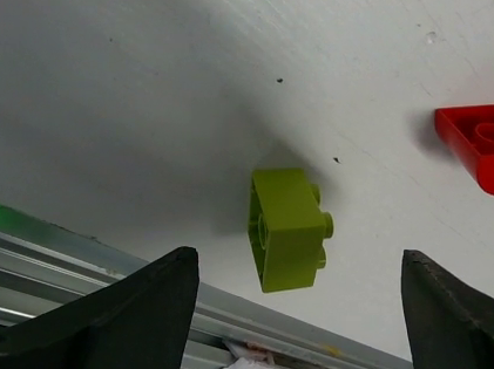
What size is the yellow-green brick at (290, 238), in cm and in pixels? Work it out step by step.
Actual size ~ 4.4 cm
Edges: (287, 167), (293, 288)
Size in the image = sqrt((293 - 287)**2 + (288 - 167)**2) = 121 px
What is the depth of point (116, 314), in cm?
9.1
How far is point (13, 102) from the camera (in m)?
0.127
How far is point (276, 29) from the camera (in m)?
0.134
